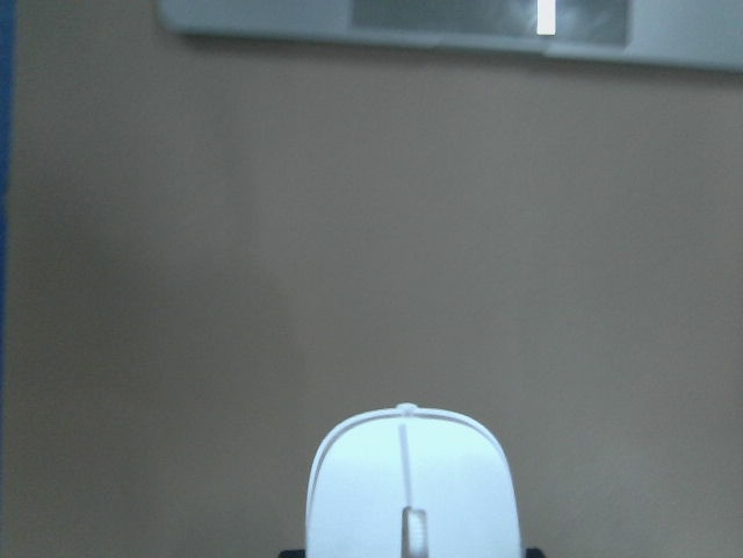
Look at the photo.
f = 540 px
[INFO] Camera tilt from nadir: 6°
